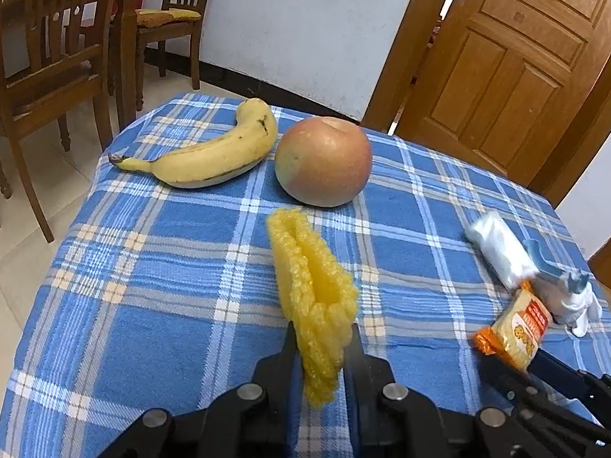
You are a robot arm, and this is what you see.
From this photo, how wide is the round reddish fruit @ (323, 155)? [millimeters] 67
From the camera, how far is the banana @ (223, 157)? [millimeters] 203
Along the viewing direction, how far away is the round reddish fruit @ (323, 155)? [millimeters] 195
